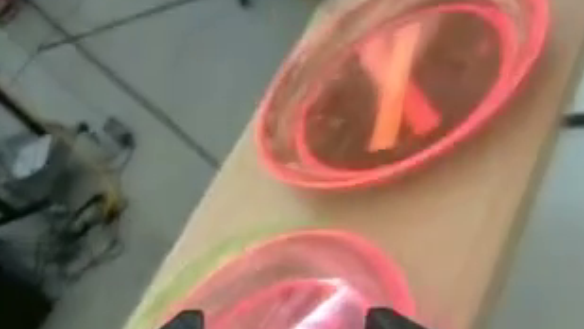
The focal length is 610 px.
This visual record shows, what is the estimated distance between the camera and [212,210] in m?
0.367

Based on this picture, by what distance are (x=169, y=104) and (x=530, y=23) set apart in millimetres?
2736

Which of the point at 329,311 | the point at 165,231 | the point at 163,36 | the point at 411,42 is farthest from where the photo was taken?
the point at 163,36

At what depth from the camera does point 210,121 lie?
2603 millimetres

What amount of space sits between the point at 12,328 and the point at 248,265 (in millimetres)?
2265

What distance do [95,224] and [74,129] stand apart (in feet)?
2.402

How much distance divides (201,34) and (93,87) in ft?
2.816

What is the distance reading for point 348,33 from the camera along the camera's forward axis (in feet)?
1.261

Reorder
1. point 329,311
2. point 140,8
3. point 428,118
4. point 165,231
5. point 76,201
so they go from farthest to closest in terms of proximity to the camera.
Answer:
point 140,8 → point 76,201 → point 165,231 → point 428,118 → point 329,311

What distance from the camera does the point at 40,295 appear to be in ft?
7.664

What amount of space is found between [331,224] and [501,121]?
90mm

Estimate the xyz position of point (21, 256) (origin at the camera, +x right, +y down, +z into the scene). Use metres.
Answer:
(-1.220, 0.409, 2.626)

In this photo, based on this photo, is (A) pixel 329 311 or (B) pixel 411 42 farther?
(B) pixel 411 42

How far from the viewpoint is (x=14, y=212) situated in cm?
277.6

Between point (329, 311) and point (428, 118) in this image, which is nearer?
point (329, 311)

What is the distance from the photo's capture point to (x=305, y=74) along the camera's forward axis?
1.238ft

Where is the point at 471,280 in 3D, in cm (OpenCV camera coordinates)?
(6.9, 4.6, 24.3)

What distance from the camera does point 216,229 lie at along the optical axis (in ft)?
1.157

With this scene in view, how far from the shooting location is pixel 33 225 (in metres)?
2.812

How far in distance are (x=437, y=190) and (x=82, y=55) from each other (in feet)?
14.049

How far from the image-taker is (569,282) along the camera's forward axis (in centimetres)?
38.2

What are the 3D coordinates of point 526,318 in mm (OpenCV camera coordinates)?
(143, 95, 381)
